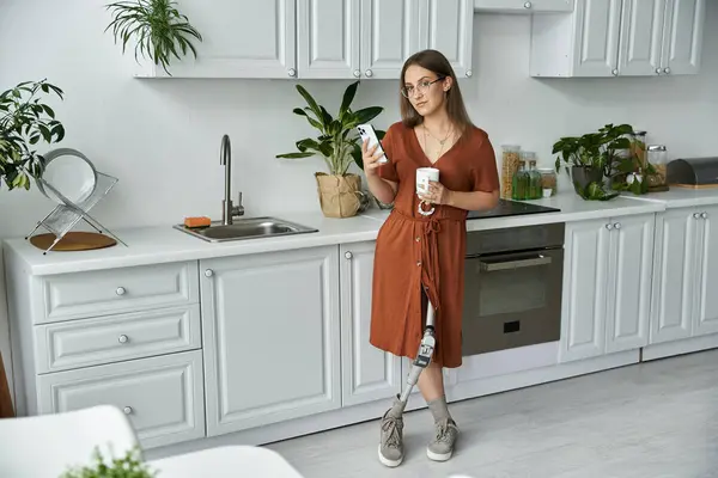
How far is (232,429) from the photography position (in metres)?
3.37

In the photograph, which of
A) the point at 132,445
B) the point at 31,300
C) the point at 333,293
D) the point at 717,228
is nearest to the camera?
the point at 132,445

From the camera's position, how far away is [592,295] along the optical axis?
4.16 metres

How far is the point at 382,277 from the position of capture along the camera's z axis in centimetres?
340

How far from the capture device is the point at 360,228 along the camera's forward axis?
3557 mm

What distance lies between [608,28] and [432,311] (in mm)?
1881

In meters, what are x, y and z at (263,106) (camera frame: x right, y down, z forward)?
(-0.40, -0.56, 3.81)

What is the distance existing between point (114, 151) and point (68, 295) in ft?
2.49

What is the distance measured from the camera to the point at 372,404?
3.73m

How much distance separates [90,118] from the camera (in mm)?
3461

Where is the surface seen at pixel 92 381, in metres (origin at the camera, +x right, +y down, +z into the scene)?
(-0.91, 0.49, 3.07)

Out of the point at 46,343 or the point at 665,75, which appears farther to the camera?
the point at 665,75

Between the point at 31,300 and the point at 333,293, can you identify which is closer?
the point at 31,300

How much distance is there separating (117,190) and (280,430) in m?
1.15

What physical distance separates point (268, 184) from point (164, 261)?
88 cm

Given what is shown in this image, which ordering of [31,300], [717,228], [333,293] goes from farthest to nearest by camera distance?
[717,228]
[333,293]
[31,300]

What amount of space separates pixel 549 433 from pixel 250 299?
1.34 m

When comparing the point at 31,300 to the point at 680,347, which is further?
the point at 680,347

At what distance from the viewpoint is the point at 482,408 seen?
3885 millimetres

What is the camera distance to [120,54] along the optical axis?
3467 mm

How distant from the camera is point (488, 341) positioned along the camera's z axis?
3.87 meters

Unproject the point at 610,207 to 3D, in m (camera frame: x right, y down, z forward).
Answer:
(1.17, -0.15, 4.17)

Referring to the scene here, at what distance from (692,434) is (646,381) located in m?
0.63
